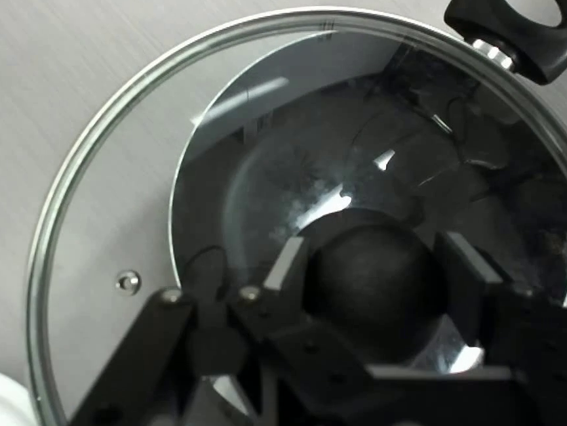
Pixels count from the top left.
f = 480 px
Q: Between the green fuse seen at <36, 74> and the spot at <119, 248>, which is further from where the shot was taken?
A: Not in this picture
